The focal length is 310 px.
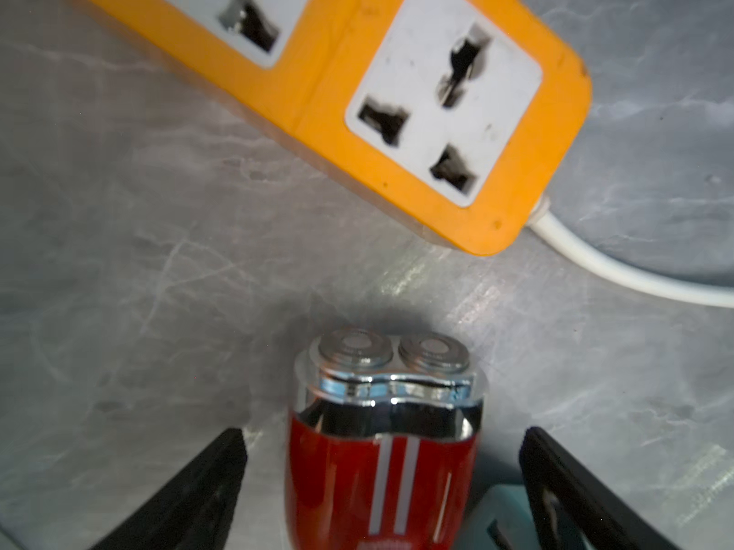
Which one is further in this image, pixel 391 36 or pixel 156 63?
pixel 156 63

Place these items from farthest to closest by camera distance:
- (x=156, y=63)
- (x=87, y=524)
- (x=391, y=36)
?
(x=87, y=524)
(x=156, y=63)
(x=391, y=36)

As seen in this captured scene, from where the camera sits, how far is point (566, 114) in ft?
0.224

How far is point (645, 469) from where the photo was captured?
130mm

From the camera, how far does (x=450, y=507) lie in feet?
0.280

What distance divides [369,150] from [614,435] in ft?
0.487

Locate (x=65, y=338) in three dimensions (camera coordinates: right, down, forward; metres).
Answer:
(-0.091, 0.018, 0.099)

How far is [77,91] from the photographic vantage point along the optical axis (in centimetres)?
8.7

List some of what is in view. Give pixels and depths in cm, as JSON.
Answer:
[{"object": "worktop", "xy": [98, 238], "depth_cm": 9.5}, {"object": "orange power strip", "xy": [326, 96], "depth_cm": 6.4}, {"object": "electric shaver", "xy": [383, 452], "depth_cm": 7.8}]

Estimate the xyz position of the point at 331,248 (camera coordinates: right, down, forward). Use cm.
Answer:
(-1.1, -0.8, 10.1)

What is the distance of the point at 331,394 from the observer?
8.0 centimetres

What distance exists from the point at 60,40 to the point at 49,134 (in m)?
0.023

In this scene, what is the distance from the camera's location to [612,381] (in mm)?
120

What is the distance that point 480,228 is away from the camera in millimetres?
72

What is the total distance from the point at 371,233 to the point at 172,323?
68 millimetres

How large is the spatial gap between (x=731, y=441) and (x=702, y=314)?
0.065m

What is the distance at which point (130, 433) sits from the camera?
4.19 inches

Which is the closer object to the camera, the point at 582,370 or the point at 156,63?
the point at 156,63
